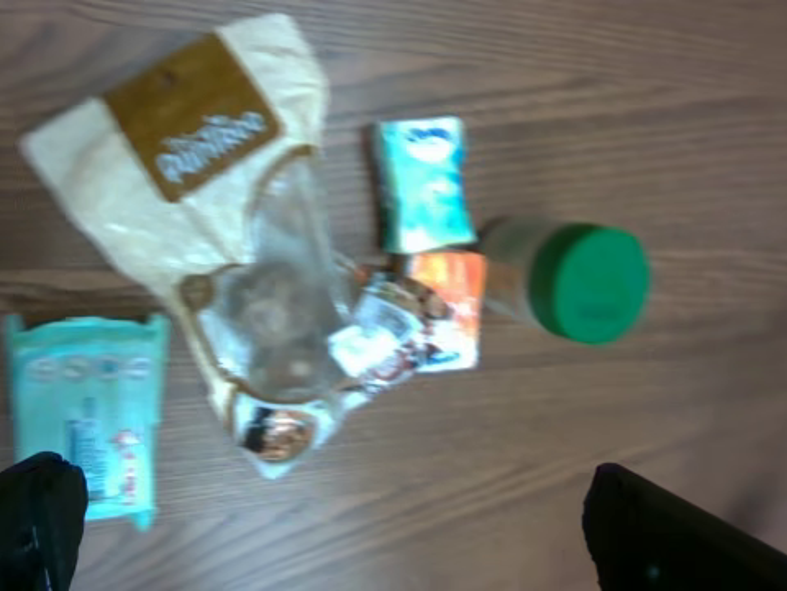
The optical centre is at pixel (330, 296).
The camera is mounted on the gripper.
**Question:** In meters, what is the displacement from the camera's optical center to the jar? Use the axes x right, y down, z forward.
**Answer:** 0.125, -0.006, 0.281

**Question:** What is the 3D position of the teal wipes pack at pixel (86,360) relative to the camera, given as x, y, z in meters with axes x right, y down, z forward?
**Answer:** -0.126, 0.033, 0.273

